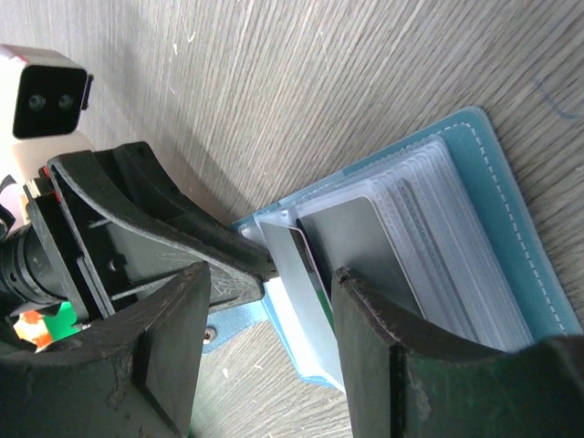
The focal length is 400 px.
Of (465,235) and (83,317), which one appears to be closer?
(465,235)

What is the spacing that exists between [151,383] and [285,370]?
197mm

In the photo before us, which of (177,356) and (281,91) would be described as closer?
(177,356)

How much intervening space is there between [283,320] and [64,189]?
0.434 ft

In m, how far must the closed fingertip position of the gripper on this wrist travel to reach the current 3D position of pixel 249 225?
0.070

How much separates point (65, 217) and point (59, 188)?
20mm

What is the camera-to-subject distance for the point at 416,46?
0.122m

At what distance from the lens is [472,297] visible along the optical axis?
4.74 inches

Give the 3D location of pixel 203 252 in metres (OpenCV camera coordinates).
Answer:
(-0.042, 0.016, 0.188)

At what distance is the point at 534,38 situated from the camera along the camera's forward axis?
10.0cm

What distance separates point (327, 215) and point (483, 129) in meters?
0.056

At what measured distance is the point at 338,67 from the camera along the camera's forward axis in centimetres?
14.4

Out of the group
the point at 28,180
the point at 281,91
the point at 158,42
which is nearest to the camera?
the point at 281,91

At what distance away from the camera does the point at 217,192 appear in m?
0.235

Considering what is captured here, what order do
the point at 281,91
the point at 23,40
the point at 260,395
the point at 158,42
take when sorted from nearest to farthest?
the point at 281,91 < the point at 158,42 < the point at 260,395 < the point at 23,40

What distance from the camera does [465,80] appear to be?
0.378ft

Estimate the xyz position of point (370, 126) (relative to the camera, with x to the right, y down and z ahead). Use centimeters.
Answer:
(2.8, -3.3, 14.4)

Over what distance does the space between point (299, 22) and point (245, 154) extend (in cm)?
7.3

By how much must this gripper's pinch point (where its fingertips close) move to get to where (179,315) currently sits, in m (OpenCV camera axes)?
(-0.020, 0.004, -0.050)

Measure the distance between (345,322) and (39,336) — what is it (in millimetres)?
561

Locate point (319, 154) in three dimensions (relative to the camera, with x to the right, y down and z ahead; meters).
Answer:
(0.011, -0.027, 0.166)

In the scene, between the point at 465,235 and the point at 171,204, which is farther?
the point at 171,204

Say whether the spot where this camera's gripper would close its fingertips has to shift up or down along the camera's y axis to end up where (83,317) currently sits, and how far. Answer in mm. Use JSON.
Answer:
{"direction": "down", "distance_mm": 31}

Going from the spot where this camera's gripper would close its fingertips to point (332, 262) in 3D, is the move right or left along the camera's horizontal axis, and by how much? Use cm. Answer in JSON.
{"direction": "right", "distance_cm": 2.3}

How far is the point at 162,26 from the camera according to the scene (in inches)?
8.32

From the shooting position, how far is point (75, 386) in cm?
4.8

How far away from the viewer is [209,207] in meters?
0.249
